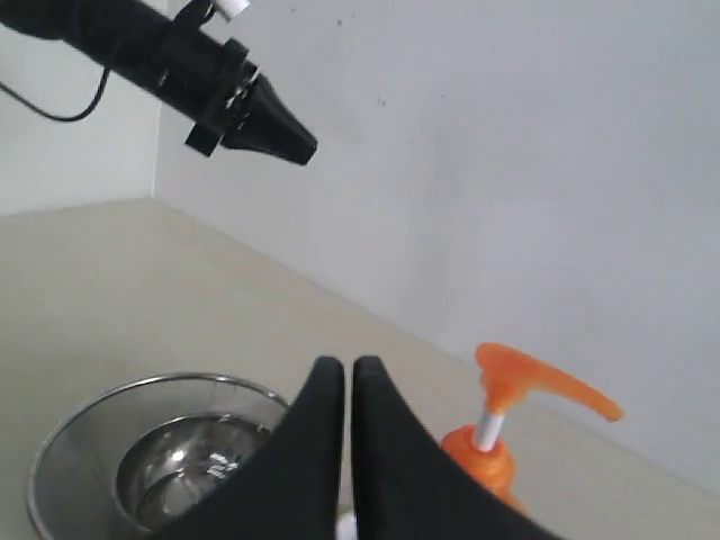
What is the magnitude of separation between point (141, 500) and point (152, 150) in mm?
813

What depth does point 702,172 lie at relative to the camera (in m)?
0.572

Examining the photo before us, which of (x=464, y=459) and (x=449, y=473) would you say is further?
(x=464, y=459)

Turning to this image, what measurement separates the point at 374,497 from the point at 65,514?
42.8cm

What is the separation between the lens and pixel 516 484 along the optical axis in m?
0.605

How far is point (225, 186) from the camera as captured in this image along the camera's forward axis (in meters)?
1.004

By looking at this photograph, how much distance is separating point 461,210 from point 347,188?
0.191 m

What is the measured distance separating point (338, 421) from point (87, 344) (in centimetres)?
65.7

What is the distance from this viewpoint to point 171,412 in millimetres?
506

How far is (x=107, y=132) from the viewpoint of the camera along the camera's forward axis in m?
1.023

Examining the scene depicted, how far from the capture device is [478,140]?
703mm

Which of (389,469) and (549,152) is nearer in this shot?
(389,469)

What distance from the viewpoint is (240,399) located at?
52.5cm

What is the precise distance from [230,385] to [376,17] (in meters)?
0.514

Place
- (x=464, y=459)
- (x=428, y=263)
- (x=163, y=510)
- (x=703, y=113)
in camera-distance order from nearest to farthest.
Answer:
(x=464, y=459)
(x=163, y=510)
(x=703, y=113)
(x=428, y=263)

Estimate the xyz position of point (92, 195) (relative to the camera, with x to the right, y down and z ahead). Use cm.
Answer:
(-50.0, -9.5, 105.2)

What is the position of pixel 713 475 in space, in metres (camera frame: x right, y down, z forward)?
(0.405, 0.262, 0.637)

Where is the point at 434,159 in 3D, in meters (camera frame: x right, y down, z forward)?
(0.103, -0.117, 0.745)

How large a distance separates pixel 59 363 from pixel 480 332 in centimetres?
52.0

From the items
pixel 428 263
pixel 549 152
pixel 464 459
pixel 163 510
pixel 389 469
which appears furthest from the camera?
pixel 428 263

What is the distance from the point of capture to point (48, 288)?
755mm

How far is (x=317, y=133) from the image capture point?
853mm

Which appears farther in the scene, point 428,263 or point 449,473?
point 428,263
